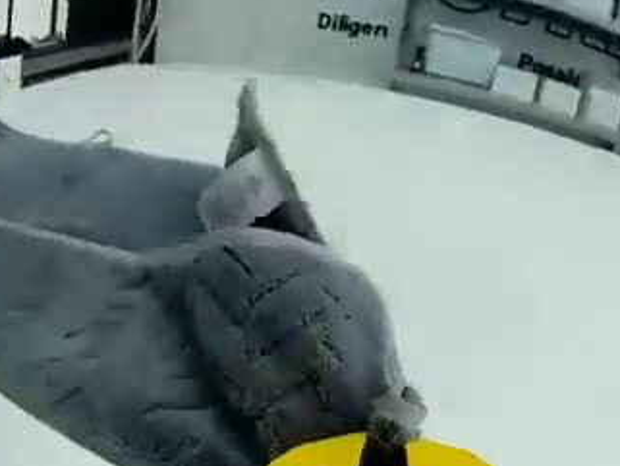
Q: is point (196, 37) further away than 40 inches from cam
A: yes
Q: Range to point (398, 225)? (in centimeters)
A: 29.0 centimeters
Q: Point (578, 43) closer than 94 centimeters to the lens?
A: no
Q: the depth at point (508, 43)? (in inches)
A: 82.6 inches
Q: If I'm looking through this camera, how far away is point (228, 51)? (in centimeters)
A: 253.8 centimeters
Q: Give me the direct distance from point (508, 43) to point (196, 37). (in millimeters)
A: 2035 millimeters
